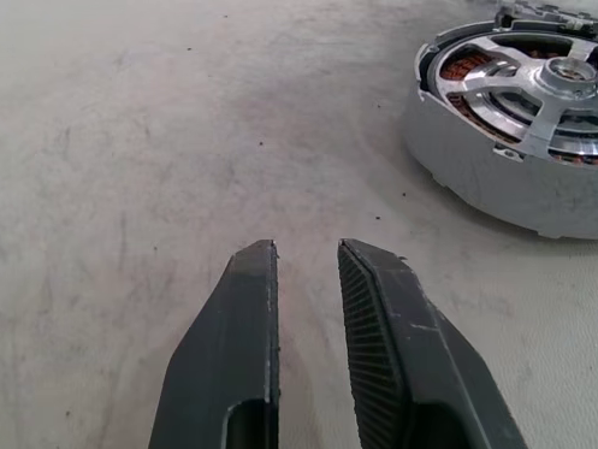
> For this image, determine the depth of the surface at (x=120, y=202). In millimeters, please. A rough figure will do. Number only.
136
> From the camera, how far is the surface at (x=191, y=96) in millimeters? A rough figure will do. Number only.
179
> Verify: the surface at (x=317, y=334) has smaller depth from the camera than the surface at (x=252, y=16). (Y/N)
Y
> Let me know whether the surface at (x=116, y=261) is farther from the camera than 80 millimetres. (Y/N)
Y
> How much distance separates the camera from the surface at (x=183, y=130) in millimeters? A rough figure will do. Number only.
163
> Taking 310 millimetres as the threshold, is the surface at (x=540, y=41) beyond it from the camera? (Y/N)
N
